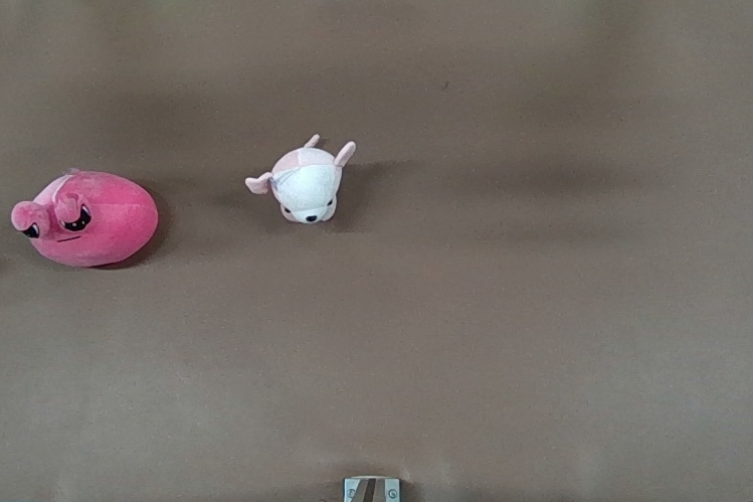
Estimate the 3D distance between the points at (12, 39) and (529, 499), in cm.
118.5
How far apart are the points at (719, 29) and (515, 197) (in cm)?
52.0
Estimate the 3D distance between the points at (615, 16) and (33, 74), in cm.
108.3
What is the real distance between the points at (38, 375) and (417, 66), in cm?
80.8
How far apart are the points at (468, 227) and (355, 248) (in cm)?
19.2
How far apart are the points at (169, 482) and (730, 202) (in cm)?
99.4
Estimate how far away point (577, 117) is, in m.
1.166
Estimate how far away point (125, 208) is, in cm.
100.0
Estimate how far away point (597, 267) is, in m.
1.073
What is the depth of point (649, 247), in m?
1.084
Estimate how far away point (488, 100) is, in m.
1.185
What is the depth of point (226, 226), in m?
1.111
